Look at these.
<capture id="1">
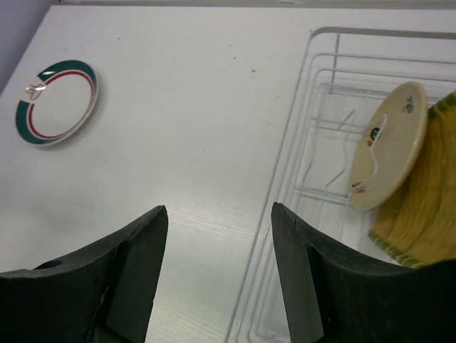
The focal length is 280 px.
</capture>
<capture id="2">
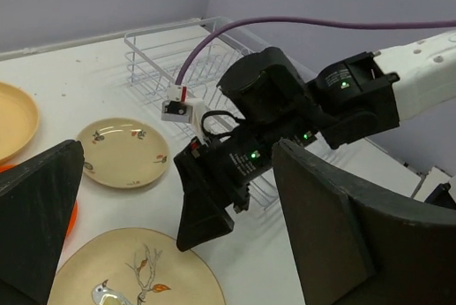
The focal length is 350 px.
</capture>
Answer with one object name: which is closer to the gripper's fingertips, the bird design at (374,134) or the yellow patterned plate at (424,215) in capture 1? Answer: yellow patterned plate
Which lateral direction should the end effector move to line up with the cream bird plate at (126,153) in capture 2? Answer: left
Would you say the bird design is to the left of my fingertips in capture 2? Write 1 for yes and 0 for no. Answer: 1
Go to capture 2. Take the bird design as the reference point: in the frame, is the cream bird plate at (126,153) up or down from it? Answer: up
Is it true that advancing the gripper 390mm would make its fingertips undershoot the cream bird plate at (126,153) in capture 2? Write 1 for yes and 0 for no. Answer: 0
